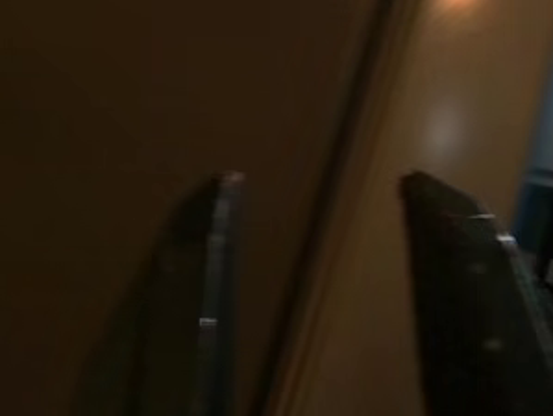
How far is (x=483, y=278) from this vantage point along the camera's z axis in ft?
0.26

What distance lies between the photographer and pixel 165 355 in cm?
7.3

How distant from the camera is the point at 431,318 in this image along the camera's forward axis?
0.277 feet

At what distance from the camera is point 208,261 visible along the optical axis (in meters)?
0.08

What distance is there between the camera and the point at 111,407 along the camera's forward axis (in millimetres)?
71

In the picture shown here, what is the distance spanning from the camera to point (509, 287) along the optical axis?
7.8cm

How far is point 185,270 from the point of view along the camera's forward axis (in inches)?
3.16

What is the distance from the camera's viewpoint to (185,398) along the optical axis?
70 millimetres
